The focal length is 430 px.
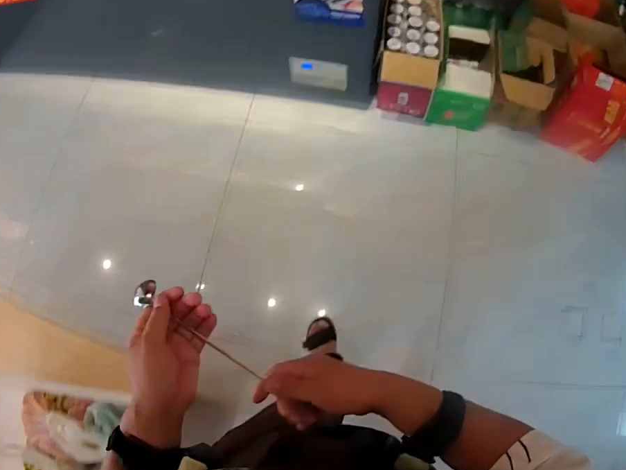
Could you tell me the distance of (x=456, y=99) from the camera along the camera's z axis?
1411mm

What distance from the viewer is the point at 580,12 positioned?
4.370 ft

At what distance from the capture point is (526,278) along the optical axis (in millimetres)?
1387

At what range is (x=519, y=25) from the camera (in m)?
1.273

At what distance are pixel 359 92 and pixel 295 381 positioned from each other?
1.323 meters

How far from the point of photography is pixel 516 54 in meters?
1.277

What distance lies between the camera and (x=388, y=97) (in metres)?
1.547

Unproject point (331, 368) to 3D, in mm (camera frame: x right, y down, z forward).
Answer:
(19, 135, 415)

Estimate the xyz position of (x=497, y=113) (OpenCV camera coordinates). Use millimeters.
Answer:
(695, -439, 1445)

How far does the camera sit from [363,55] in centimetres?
129.8

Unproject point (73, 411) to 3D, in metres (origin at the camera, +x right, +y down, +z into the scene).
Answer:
(-0.455, 0.354, 0.683)

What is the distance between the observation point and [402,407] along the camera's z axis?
39.5cm

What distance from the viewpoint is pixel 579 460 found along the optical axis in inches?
12.05

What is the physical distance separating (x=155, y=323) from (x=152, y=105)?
1.414 m

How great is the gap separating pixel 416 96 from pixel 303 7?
1.854 ft
